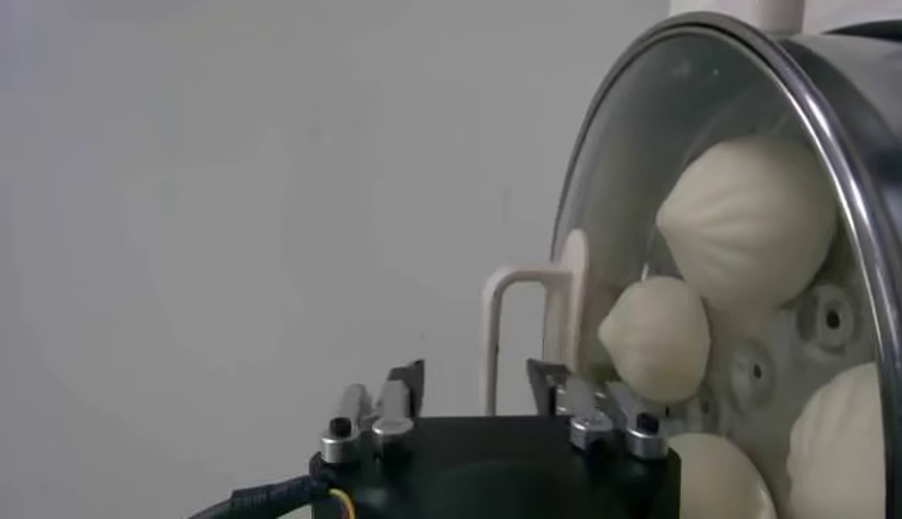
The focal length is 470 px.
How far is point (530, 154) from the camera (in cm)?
52.0
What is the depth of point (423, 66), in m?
0.509
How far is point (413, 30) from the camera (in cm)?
50.6
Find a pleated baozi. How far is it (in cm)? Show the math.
Pixel: (653, 332)
Opposite edges: (633, 285), (690, 396)
Size in the image = √((690 − 633)² + (396 − 285)²) = 125 px
True size ≈ 7.2 cm
Depth = focal length × true size ÷ size in the image = 470 × 7.2 ÷ 125 = 27.1 cm
